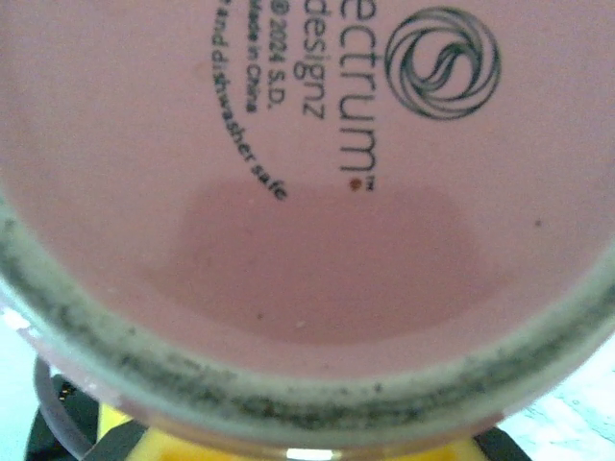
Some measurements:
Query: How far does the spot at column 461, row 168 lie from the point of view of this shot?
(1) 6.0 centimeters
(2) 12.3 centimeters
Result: 1
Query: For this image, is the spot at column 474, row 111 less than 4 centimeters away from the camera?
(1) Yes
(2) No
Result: 2
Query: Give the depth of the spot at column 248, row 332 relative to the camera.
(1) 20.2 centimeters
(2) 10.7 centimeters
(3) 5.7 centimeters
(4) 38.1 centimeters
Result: 3
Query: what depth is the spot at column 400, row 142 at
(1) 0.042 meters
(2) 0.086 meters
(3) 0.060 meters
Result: 3
